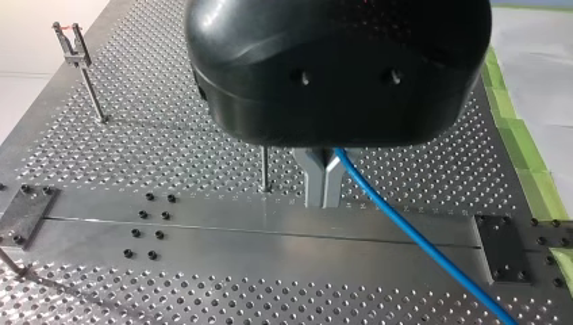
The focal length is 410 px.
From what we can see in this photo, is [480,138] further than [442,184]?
Yes

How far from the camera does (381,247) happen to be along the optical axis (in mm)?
532

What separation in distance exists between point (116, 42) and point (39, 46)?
0.158m

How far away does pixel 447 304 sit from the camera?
1.585ft

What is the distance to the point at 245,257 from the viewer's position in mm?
518

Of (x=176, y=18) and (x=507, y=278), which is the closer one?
(x=507, y=278)

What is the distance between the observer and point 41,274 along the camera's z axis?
49.3 cm

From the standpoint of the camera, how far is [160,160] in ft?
2.047

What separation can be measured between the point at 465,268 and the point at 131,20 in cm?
81.1

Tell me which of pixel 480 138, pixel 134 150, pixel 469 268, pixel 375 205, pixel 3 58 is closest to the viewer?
pixel 469 268

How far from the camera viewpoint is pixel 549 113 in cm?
73.4

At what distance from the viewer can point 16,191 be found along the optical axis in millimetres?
574

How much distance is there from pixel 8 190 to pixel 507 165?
0.734m

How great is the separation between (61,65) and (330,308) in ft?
2.186

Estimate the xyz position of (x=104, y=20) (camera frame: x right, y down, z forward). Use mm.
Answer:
(-402, -332, 890)

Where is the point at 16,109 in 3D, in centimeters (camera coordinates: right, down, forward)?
(-47.3, -11.4, 70.9)

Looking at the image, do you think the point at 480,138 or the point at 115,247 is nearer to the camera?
the point at 115,247

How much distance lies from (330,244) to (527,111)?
468 mm

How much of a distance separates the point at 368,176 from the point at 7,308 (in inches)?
19.11

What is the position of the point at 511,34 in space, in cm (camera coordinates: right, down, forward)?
(48.6, -31.0, 90.8)

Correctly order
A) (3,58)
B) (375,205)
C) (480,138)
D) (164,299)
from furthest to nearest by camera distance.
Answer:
(3,58)
(480,138)
(375,205)
(164,299)

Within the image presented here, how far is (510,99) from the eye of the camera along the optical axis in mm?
756

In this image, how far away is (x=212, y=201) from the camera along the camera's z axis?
0.576 metres
